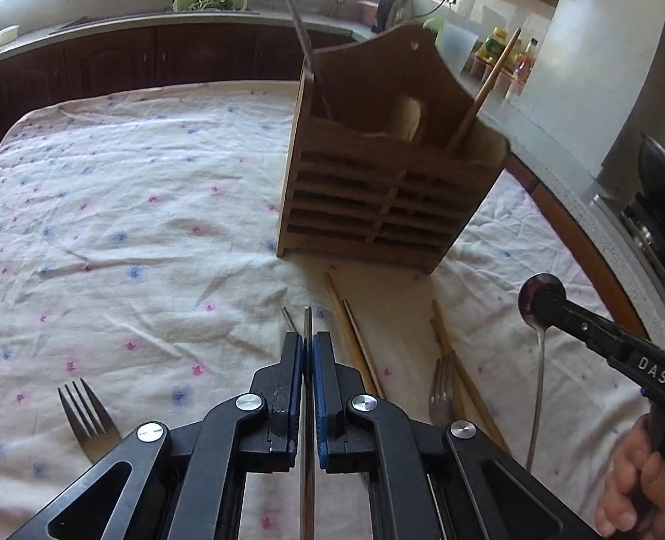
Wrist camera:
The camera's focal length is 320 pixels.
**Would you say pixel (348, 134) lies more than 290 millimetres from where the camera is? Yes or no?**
No

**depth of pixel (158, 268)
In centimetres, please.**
20.9 centimetres

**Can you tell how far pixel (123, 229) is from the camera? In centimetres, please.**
22.1 centimetres

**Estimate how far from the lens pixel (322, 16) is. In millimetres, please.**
1110 millimetres

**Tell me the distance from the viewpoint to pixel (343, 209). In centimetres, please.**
21.8 centimetres

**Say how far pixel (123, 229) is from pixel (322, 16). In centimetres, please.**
142.6 centimetres

